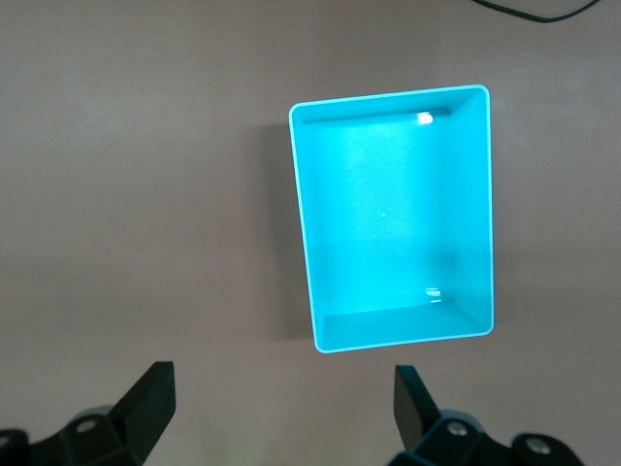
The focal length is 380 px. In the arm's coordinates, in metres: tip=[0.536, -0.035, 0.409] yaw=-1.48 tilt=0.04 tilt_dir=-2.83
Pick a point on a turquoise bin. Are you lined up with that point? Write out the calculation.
Turquoise bin: pixel (388, 222)
Spot straight below the gripper: (300, 231)
Error right in the image ~ 0.133 m
Error up in the image ~ 0.010 m
Image right, in the arm's axes = (cos(yaw), sin(yaw)) = (cos(-1.48), sin(-1.48)) = (0.091, -0.996)
Image up, in the arm's axes = (-sin(yaw), cos(yaw)) = (0.996, 0.091)
Move = error right * image right + error up * image up = 0.133 * (0.091, -0.996) + 0.010 * (0.996, 0.091) = (0.022, -0.132) m
Target = tip + move = (0.536, -0.035) + (0.022, -0.132) = (0.558, -0.167) m
Length of the move = sqrt(0.022**2 + (-0.132)**2) = 0.134 m
Lined up (within 0.02 m)? 0.134 >= 0.02, so no
